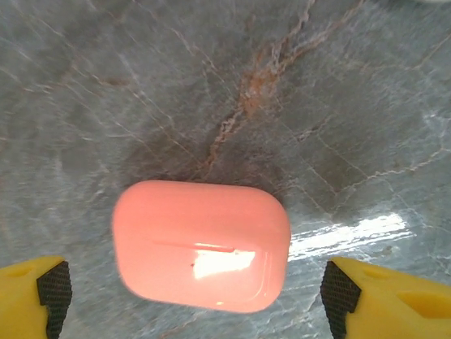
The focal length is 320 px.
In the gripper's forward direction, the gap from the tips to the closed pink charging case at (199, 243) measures 8 mm.
